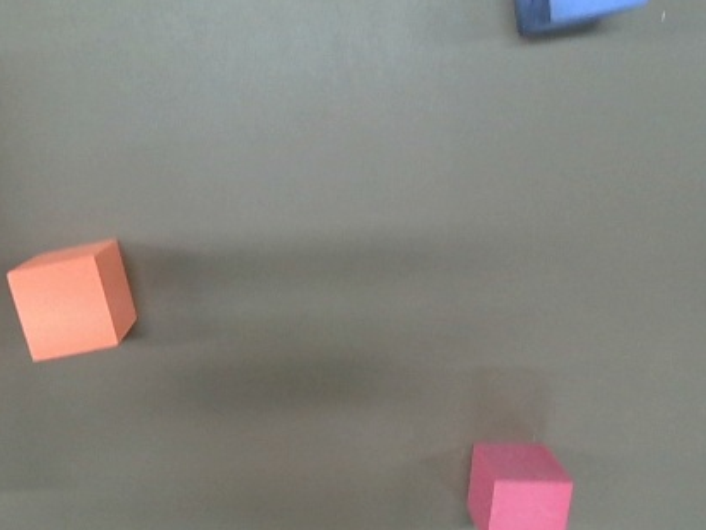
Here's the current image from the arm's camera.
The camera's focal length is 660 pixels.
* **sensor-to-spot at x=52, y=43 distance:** 43.9 centimeters.
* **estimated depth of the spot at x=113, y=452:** 50.9 centimeters.
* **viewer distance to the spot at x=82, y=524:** 52.1 centimeters.
